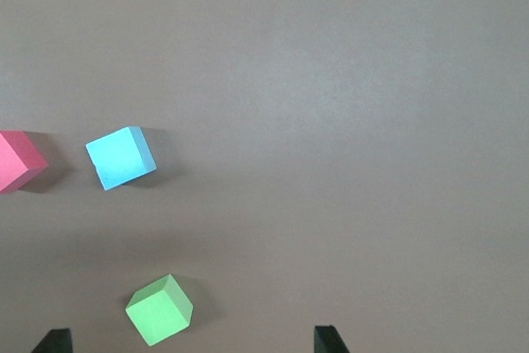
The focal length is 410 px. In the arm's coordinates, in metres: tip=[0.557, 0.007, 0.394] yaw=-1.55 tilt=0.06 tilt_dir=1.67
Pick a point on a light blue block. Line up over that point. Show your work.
Light blue block: at (120, 156)
Spot straight below the gripper: (229, 191)
Gap right in the picture ≈ -0.128 m
Gap up in the picture ≈ 0.052 m
Picture right, in the arm's axes = (cos(yaw), sin(yaw)) = (cos(-1.55), sin(-1.55)) = (0.021, -1.000)
Picture up, in the arm's axes = (-sin(yaw), cos(yaw)) = (1.000, 0.021)
Move = gap right * picture right + gap up * picture up = -0.128 * (0.021, -1.000) + 0.052 * (1.000, 0.021) = (0.049, 0.129) m
Goal = tip + move = (0.557, 0.007) + (0.049, 0.129) = (0.606, 0.136) m
Distance to move = sqrt(0.049^2 + 0.129^2) = 0.138 m
Lined up before moving (within 0.02 m)? 0.138 >= 0.02, so no
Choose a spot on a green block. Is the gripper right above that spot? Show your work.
Green block: at (160, 310)
Spot straight below the gripper: (229, 191)
Gap right in the picture ≈ -0.085 m
Gap up in the picture ≈ -0.142 m
Picture right, in the arm's axes = (cos(yaw), sin(yaw)) = (cos(-1.55), sin(-1.55)) = (0.021, -1.000)
Picture up, in the arm's axes = (-sin(yaw), cos(yaw)) = (1.000, 0.021)
Move = gap right * picture right + gap up * picture up = -0.085 * (0.021, -1.000) + (-0.142) * (1.000, 0.021) = (-0.144, 0.082) m
Goal = tip + move = (0.557, 0.007) + (-0.144, 0.082) = (0.413, 0.089) m
Distance to move = sqrt((-0.144)^2 + 0.082^2) = 0.166 m
Lined up (within 0.02 m)? 0.166 >= 0.02, so no
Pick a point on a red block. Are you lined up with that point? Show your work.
Red block: at (4, 161)
Spot straight below the gripper: (229, 191)
Gap right in the picture ≈ -0.272 m
Gap up in the picture ≈ 0.047 m
Picture right, in the arm's axes = (cos(yaw), sin(yaw)) = (cos(-1.55), sin(-1.55)) = (0.021, -1.000)
Picture up, in the arm's axes = (-sin(yaw), cos(yaw)) = (1.000, 0.021)
Move = gap right * picture right + gap up * picture up = -0.272 * (0.021, -1.000) + 0.047 * (1.000, 0.021) = (0.041, 0.273) m
Goal = tip + move = (0.557, 0.007) + (0.041, 0.273) = (0.598, 0.280) m
Distance to move = sqrt(0.041^2 + 0.273^2) = 0.276 m
Lined up (within 0.02 m)? 0.276 >= 0.02, so no
